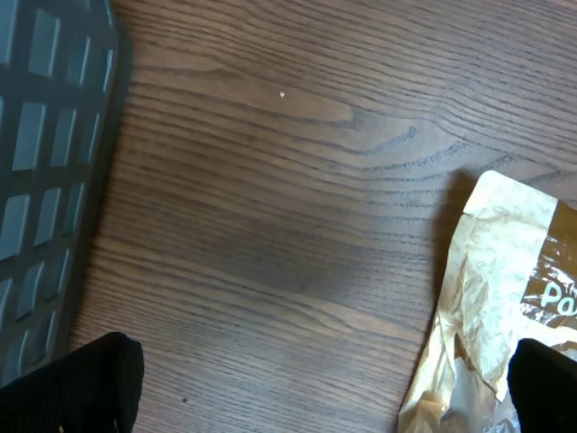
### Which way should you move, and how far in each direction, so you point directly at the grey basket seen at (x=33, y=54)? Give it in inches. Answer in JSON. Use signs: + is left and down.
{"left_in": 4.0, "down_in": -2.5}

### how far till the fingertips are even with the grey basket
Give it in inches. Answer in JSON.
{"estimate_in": 3.1}

